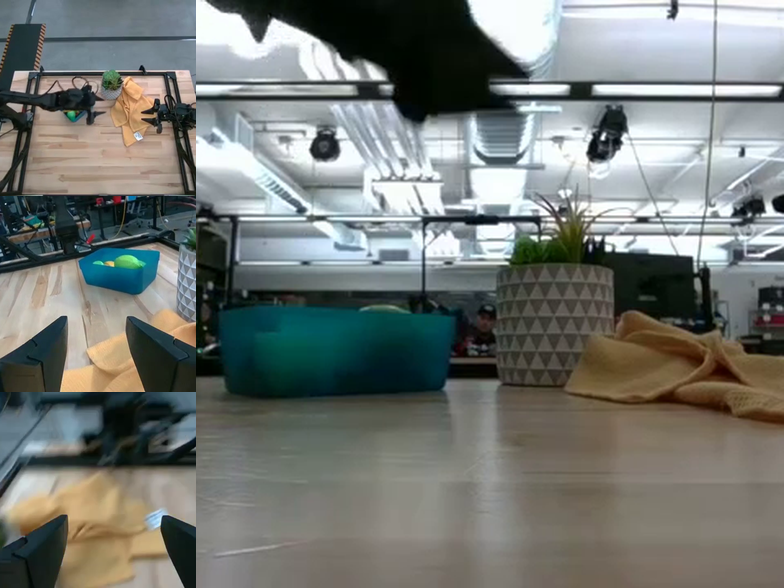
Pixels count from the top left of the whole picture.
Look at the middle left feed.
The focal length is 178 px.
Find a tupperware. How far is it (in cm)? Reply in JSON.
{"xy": [121, 272], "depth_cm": 40.2}
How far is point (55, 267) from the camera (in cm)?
68.5
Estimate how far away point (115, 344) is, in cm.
28.6
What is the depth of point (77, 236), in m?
0.698
